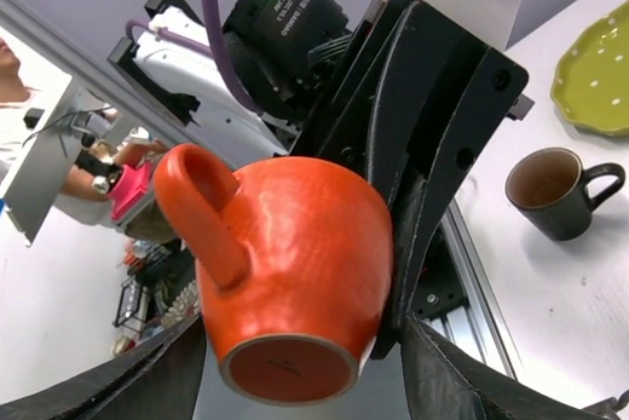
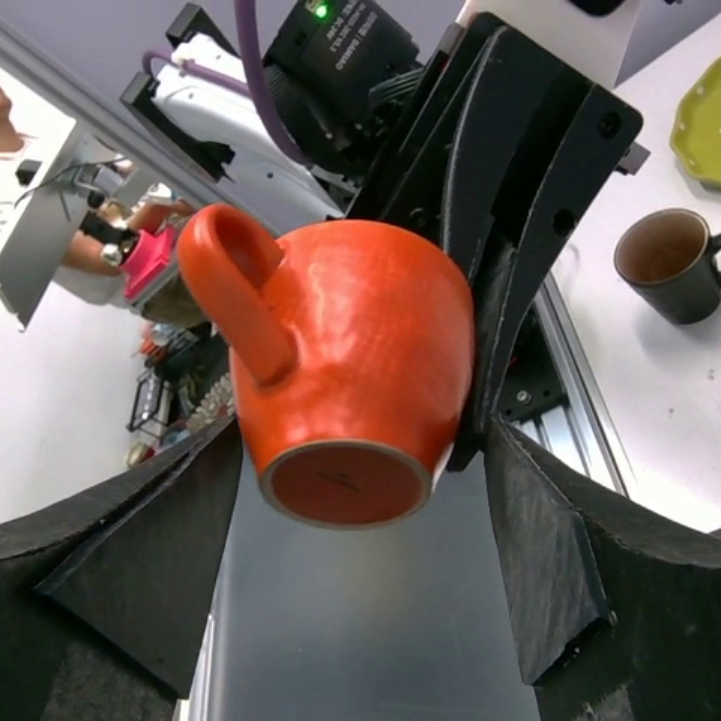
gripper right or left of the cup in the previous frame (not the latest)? left
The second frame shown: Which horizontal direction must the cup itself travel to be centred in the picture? left
